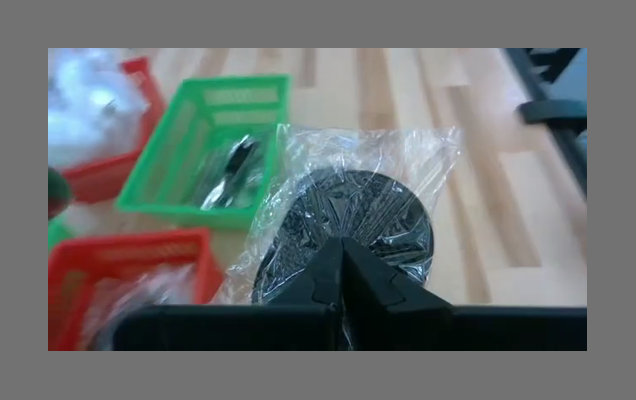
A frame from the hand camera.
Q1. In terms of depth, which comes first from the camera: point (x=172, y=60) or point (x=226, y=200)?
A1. Point (x=226, y=200).

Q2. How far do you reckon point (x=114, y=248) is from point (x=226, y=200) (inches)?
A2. Around 3.5 inches.

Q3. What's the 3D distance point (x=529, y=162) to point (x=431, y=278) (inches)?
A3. Around 5.9 inches.

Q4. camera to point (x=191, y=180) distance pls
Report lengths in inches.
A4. Around 10.6 inches.

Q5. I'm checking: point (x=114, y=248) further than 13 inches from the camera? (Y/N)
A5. N.

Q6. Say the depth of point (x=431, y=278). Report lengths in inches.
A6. Around 8.1 inches.

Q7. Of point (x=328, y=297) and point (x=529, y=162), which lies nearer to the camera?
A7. Point (x=328, y=297).

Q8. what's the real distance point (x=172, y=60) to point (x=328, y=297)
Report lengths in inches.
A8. Around 18.3 inches.

